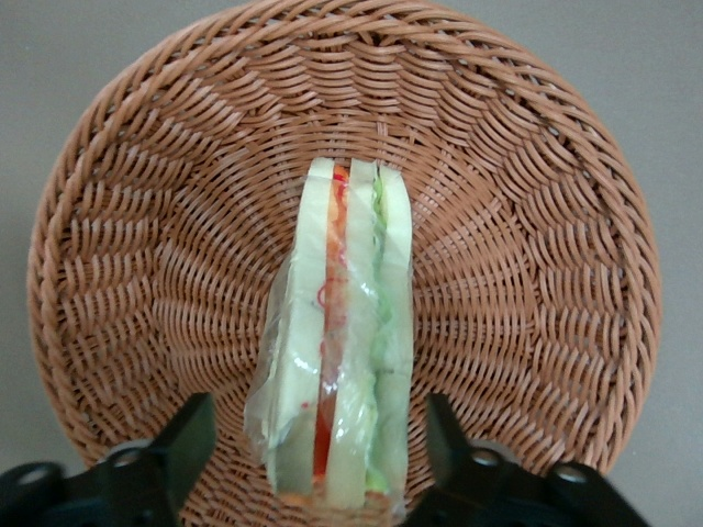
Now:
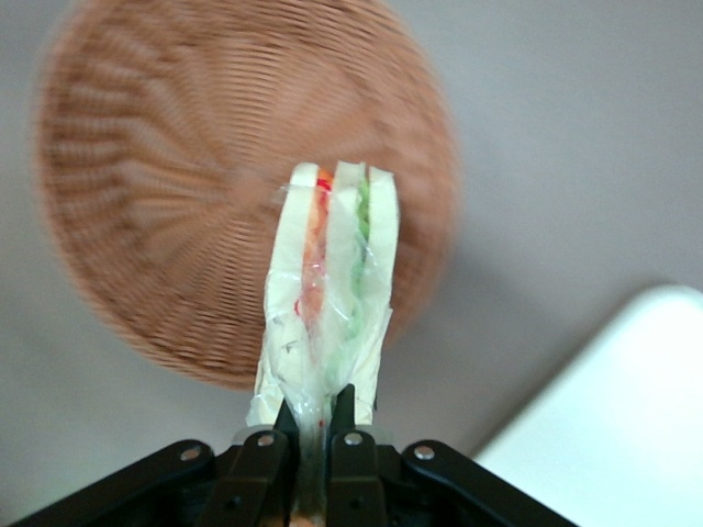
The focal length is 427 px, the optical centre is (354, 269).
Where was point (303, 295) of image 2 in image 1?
moved
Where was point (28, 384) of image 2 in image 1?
out of view
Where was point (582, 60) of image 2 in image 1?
out of view
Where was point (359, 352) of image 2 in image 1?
moved
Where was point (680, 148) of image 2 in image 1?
out of view
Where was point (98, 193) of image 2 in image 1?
[124, 286]
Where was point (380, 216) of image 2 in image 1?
moved
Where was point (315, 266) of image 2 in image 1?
moved
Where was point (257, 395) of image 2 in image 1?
moved
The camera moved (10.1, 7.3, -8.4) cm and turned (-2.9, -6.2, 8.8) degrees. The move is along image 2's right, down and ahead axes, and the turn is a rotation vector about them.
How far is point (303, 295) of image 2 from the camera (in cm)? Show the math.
In image 1: it moved, so can't triangulate
Depth by eye ≈ 14.7 cm
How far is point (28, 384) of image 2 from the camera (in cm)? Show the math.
In image 1: out of view, so can't triangulate
Depth by eye ≈ 42.5 cm
